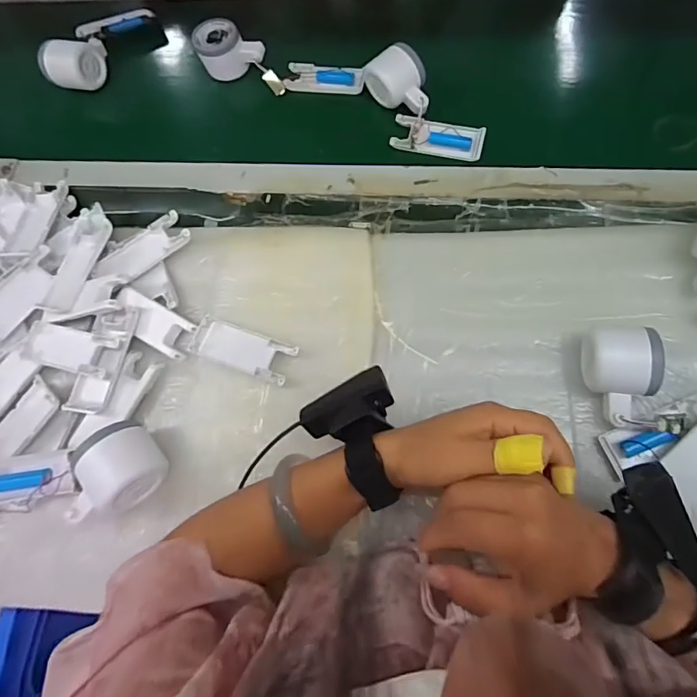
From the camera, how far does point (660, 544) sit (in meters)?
0.31

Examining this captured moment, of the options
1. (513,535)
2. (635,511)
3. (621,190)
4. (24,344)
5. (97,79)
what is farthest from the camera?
(97,79)

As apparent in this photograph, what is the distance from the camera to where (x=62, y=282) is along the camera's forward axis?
520 mm

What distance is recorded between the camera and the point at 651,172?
0.44m

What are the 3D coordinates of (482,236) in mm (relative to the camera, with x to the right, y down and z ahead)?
(142, -120, 461)

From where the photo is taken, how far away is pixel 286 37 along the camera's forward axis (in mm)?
928

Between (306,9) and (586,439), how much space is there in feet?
3.15

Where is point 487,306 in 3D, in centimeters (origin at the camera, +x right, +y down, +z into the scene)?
(14.0, -4.5, 44.9)

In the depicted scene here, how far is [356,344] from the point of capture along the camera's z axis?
46.2 cm

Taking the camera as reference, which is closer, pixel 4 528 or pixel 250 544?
pixel 250 544

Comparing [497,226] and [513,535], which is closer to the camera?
[513,535]

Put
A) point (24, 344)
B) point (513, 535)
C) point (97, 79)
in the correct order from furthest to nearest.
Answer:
point (97, 79) → point (24, 344) → point (513, 535)

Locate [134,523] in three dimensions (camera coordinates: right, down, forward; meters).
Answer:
(-0.180, 0.142, 0.464)

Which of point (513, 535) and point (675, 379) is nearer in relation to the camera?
point (513, 535)

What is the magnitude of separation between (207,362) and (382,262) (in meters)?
0.20

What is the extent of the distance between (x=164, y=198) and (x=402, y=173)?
0.28m

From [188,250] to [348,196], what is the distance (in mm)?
182

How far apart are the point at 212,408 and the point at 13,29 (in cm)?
108.1

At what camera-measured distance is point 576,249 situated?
0.44 meters

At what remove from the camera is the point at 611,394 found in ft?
1.26

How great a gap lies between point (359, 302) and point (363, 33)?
2.476ft

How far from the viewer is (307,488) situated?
1.200 ft

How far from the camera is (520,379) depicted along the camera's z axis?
433 mm
